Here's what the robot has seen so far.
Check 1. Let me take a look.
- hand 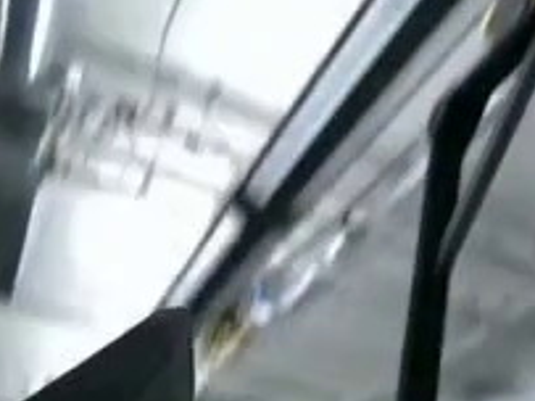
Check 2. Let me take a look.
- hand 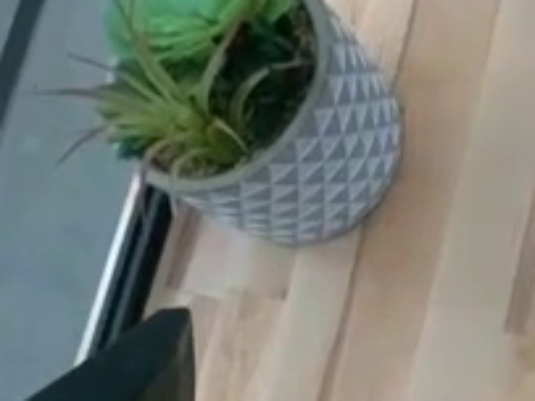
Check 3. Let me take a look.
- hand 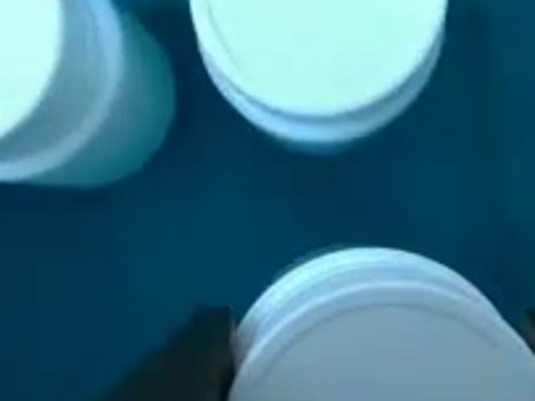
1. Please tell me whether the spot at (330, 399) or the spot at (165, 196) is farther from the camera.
the spot at (165, 196)
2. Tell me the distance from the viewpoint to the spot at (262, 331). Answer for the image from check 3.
roughly 0.09 m
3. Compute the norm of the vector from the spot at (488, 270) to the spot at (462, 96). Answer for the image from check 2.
roughly 0.11 m
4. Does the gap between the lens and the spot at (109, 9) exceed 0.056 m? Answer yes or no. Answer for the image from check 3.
yes
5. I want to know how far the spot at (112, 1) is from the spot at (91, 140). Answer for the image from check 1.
roughly 0.76 m
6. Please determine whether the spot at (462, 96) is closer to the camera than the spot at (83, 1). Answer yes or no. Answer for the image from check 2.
yes
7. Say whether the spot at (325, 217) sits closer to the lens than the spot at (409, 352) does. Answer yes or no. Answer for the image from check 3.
no
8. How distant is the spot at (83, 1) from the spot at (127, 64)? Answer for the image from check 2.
roughly 1.56 m
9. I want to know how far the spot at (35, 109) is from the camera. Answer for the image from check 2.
roughly 1.86 m
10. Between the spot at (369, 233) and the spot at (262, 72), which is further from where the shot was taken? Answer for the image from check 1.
the spot at (369, 233)
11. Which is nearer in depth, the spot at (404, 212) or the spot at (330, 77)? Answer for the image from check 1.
the spot at (330, 77)
